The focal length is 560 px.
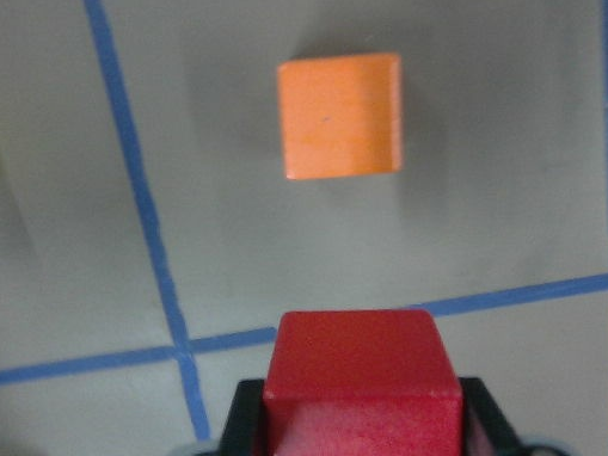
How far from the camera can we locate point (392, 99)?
224 millimetres

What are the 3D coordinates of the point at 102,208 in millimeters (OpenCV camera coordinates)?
(-107, -11, 297)

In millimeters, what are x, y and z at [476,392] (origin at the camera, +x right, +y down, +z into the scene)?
(44, 42, 144)

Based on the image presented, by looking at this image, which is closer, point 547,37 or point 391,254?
point 547,37

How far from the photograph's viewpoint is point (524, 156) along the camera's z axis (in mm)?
276

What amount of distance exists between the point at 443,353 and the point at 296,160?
0.11m

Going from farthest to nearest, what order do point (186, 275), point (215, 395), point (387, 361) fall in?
1. point (215, 395)
2. point (186, 275)
3. point (387, 361)

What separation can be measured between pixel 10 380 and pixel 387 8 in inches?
11.64

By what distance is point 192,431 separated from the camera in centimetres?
33.7

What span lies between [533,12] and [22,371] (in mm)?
338

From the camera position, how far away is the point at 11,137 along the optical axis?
28.7 centimetres

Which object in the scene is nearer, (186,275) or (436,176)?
(436,176)

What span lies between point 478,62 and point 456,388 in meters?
0.18

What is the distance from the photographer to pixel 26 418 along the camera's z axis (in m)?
0.34

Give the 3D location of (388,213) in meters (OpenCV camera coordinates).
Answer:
(0.044, -0.008, 0.289)

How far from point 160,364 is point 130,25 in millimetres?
185

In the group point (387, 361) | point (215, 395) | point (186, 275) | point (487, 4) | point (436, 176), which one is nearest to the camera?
point (387, 361)

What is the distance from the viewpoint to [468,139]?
0.28m

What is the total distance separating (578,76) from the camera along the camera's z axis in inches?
10.35

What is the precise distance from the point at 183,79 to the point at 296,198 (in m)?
0.08

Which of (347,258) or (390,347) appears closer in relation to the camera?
(390,347)

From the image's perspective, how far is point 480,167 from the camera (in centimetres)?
27.9

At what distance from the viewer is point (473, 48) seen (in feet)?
0.86
